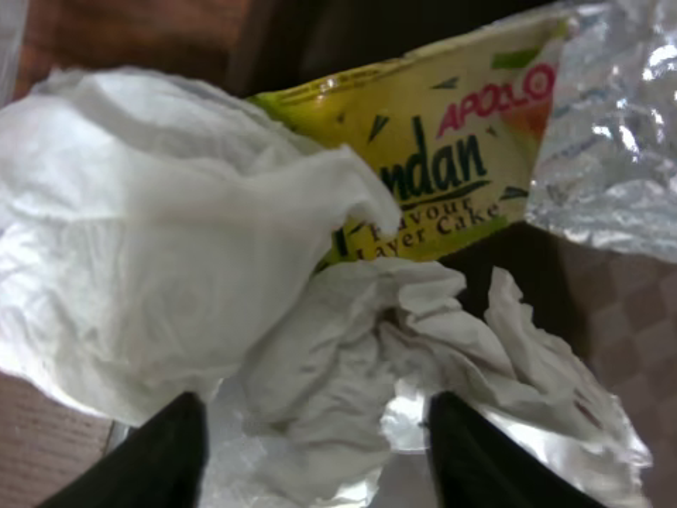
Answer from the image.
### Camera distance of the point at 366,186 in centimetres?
9.9

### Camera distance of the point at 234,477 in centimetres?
9.3

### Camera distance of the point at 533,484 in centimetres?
6.0

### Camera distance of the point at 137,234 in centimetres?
8.1

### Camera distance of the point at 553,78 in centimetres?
12.4

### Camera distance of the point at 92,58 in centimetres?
10.8

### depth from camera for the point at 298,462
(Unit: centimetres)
9.1

